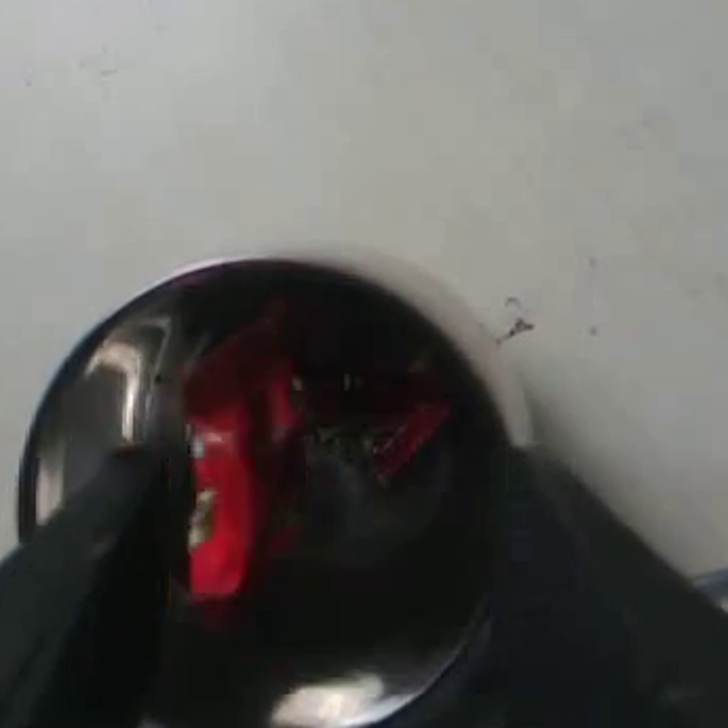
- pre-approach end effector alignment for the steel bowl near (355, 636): right: 0.004 m, then down: 0.036 m
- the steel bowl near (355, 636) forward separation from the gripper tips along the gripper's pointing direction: 0.023 m
